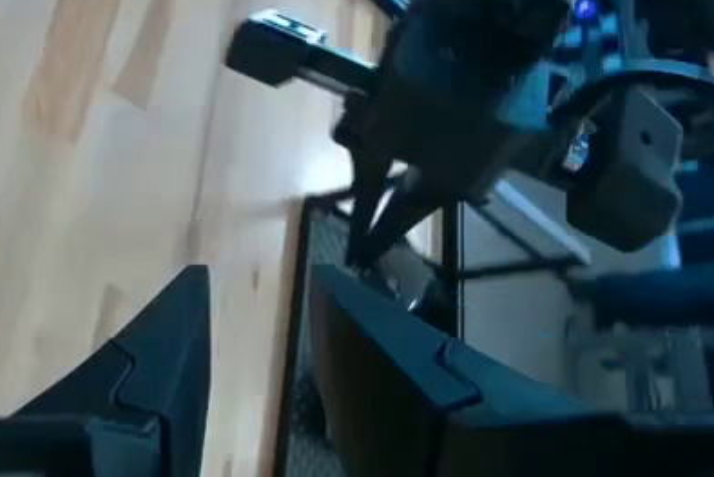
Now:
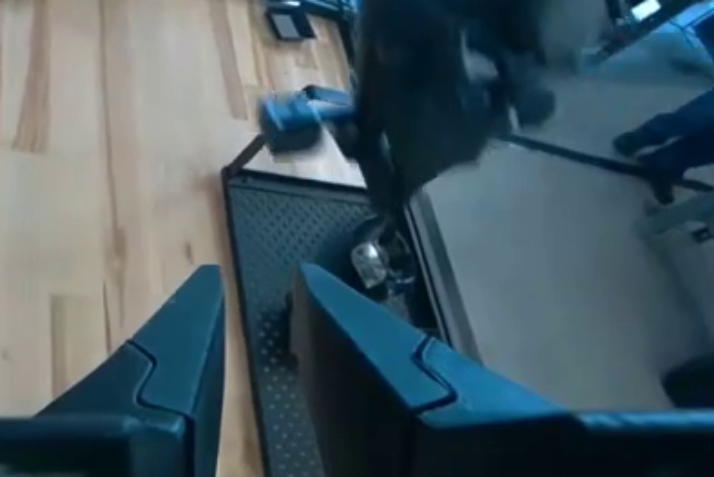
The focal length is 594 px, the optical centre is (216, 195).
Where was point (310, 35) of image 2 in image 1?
hidden
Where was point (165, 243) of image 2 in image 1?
[235, 263]
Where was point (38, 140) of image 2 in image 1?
[141, 90]
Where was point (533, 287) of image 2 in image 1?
hidden
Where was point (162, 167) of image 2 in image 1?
[253, 169]
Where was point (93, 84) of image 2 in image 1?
[211, 46]
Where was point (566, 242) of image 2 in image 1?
[500, 331]
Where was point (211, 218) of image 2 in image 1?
[284, 243]
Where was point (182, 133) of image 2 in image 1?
[281, 136]
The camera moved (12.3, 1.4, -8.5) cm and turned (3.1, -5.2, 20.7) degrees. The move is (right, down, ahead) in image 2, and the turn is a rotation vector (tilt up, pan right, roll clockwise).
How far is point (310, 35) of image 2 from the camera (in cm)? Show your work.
Same point in image 1: hidden, so can't triangulate
Depth by eye ~ 77.6 cm
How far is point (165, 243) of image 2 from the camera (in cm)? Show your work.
Same point in image 1: (235, 263)
Lens distortion: small
With the camera's turn undone = (235, 263) rotated by (-3.1, 5.2, -20.7) degrees = (318, 275)
Shift in x = 318 - 165 = 153 px
Pixels from centre = 318 - 216 = 102 px
Depth = (focal length * move right - pixels from centre * move ahead) / shift = (594 * 12.3 - 102 * (-8.5)) / 153 = (7306.2 - (-867)) / 153 = 8173.2 / 153 = 53.4 cm
